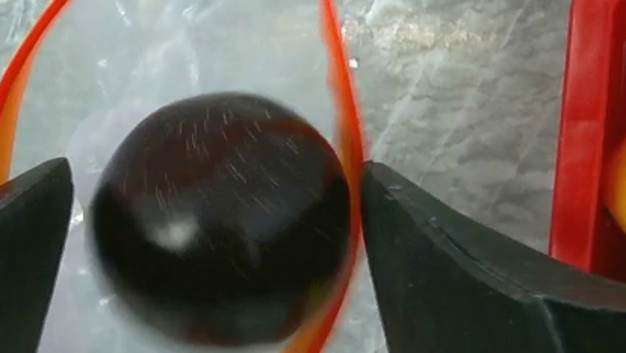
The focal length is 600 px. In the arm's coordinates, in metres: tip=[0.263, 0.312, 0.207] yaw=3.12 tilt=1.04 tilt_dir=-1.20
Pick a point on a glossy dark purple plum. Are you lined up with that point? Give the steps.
Glossy dark purple plum: pixel (220, 205)
Going straight down, the gripper lands at: (212, 176)
Offset right in the image ≈ 0.016 m
Offset up in the image ≈ -0.004 m
Image right, in the arm's axes = (cos(yaw), sin(yaw)) = (cos(3.12), sin(3.12)) = (-1.000, 0.022)
Image up, in the arm's axes = (-sin(yaw), cos(yaw)) = (-0.022, -1.000)
Move = offset right * image right + offset up * image up = 0.016 * (-1.000, 0.022) + (-0.004) * (-0.022, -1.000) = (-0.016, 0.004) m
Goal = tip + move = (0.263, 0.312) + (-0.016, 0.004) = (0.247, 0.316) m
Distance to move = sqrt((-0.016)^2 + 0.004^2) = 0.016 m
Lined up (within 0.02 m)? 0.016 < 0.02, so yes
